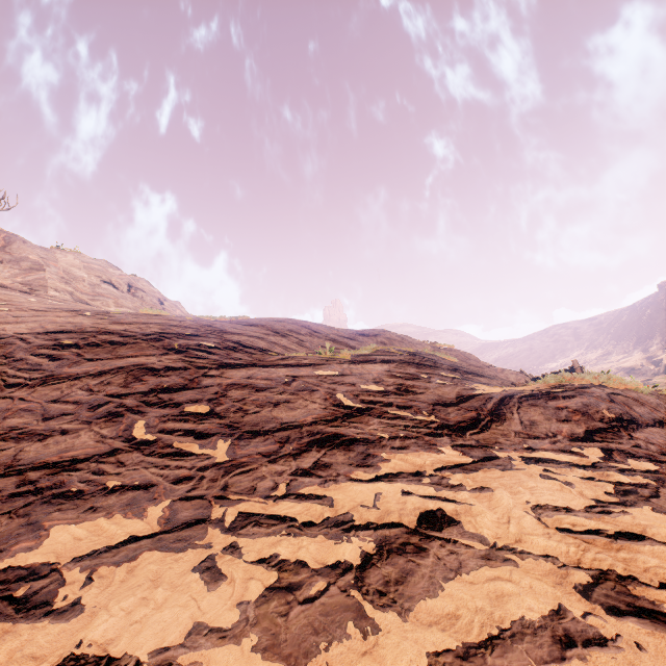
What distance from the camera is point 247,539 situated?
93.2 inches

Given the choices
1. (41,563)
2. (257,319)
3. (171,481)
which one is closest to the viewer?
(41,563)

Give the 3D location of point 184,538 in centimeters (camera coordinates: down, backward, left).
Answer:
(150, -243, 108)

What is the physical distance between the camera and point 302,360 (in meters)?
7.97

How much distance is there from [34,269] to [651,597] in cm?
3119

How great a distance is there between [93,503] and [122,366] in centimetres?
427

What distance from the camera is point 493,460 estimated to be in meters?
3.58

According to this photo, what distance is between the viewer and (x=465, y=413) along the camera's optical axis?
201 inches

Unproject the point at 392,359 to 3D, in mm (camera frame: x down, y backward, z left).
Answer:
(686, -8609, -1547)

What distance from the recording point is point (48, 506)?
2963mm

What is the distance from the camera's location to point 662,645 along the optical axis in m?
1.42

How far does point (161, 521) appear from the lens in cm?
265

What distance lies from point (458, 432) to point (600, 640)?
3.05 m

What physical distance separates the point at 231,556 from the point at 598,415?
495cm

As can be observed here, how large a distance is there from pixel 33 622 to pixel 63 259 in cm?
3221

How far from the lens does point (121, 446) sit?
4066 millimetres

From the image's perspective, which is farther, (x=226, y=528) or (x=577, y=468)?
(x=577, y=468)

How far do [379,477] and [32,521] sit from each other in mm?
2973

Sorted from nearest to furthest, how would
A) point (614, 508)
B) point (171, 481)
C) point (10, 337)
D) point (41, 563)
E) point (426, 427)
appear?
1. point (41, 563)
2. point (614, 508)
3. point (171, 481)
4. point (426, 427)
5. point (10, 337)

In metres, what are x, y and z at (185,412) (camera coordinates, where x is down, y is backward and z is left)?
(1.20, -5.01, 2.22)

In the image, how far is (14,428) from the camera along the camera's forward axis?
4523 mm

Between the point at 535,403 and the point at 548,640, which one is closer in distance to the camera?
the point at 548,640

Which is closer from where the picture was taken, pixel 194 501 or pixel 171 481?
pixel 194 501
